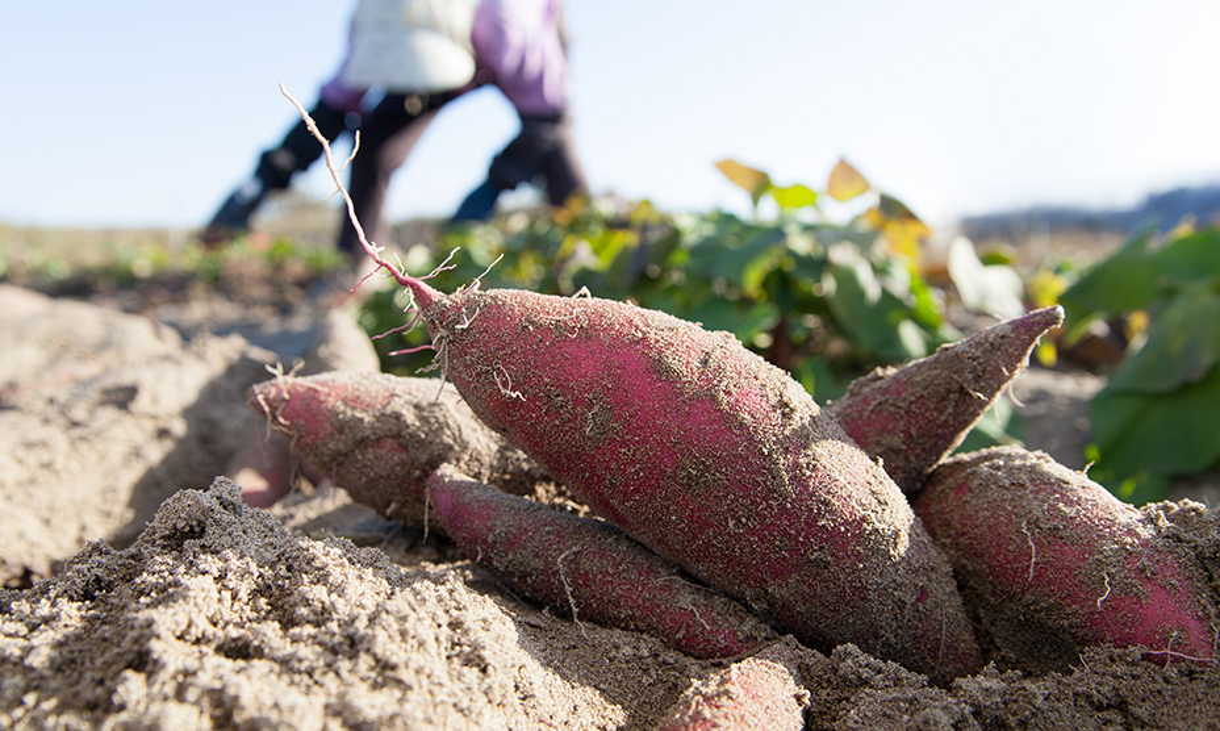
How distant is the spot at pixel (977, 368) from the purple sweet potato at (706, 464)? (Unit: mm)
About 88 mm

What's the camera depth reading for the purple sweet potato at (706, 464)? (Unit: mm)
About 213 mm

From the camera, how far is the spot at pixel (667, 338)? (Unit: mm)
About 224 mm

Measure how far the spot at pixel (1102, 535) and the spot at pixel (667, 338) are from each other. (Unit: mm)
About 126 mm

